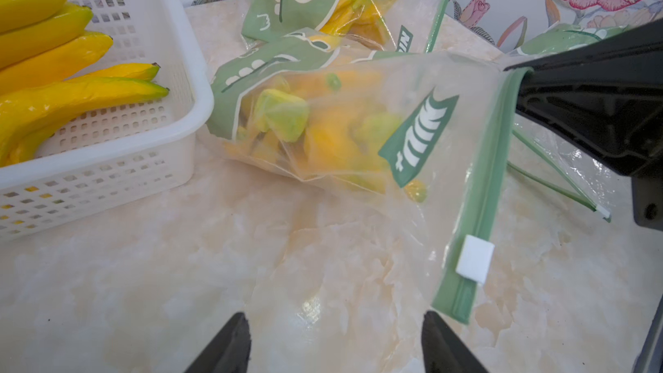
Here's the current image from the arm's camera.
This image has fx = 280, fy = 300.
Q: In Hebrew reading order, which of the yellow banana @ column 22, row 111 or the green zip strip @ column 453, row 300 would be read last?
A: the yellow banana
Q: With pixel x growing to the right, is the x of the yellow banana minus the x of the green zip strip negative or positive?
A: negative
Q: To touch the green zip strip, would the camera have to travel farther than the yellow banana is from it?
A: no
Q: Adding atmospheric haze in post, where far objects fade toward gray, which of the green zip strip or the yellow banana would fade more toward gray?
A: the yellow banana
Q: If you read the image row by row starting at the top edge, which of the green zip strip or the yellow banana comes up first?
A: the yellow banana
